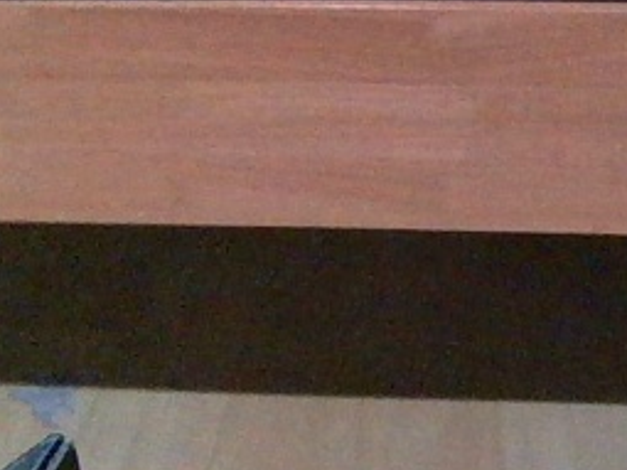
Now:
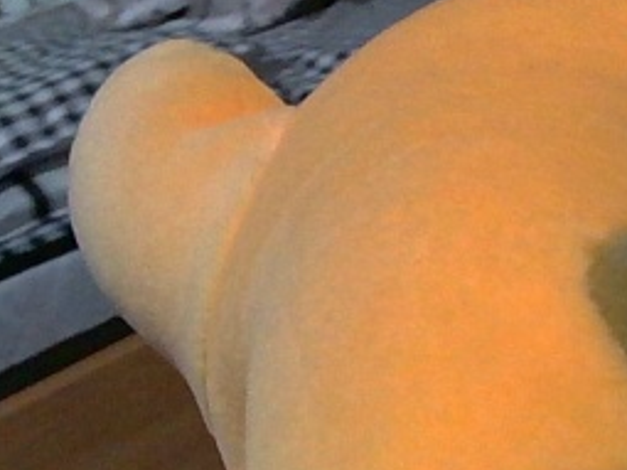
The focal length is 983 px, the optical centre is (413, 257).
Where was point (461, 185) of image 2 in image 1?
out of view
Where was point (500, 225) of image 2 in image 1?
out of view
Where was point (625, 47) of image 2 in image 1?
out of view
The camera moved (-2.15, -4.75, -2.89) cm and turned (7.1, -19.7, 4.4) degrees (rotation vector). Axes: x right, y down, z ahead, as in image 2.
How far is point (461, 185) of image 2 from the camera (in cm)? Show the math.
Same point in image 1: out of view, so can't triangulate
Depth by eye ~ 7.9 cm
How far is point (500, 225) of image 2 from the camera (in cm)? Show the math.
Same point in image 1: out of view, so can't triangulate
Depth by eye ~ 7.3 cm
